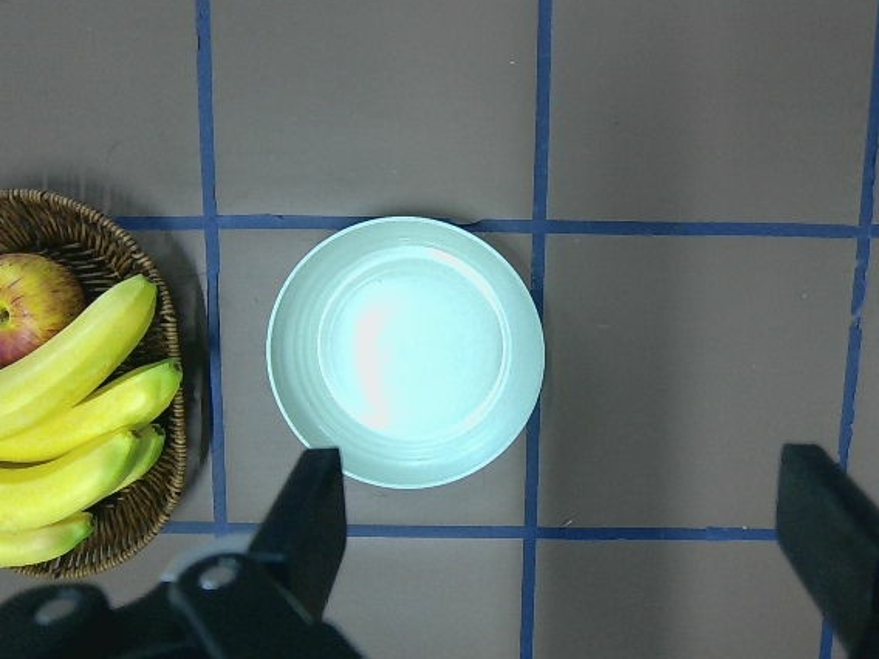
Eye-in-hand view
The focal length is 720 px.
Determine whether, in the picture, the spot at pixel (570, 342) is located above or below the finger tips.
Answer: above
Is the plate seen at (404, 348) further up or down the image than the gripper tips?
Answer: up
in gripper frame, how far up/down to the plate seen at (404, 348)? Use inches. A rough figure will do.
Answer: down by 3
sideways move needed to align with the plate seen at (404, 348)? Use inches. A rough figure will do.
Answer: left by 4
